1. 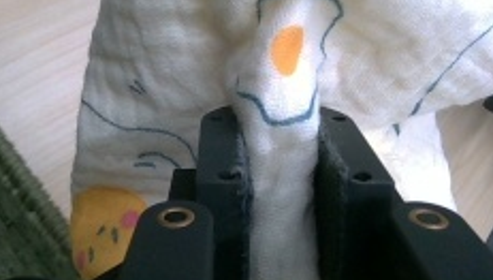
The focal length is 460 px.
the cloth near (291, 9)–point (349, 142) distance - 28 millimeters.
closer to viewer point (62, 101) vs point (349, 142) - Point (349, 142).
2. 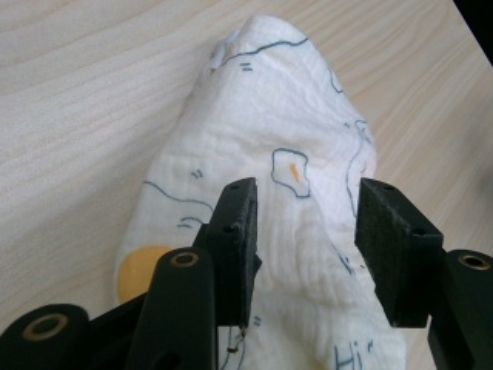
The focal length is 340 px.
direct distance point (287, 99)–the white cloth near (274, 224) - 62 millimeters.
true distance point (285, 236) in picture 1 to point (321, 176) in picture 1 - 13 millimeters.
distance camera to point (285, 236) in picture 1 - 90 millimeters.
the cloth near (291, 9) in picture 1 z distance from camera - 91 millimeters.
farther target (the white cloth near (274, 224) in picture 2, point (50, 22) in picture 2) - Point (50, 22) in picture 2.
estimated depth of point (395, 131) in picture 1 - 124 millimeters.
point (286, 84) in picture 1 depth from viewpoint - 89 millimeters.
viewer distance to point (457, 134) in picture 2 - 277 millimeters.
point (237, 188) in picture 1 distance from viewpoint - 79 millimeters.
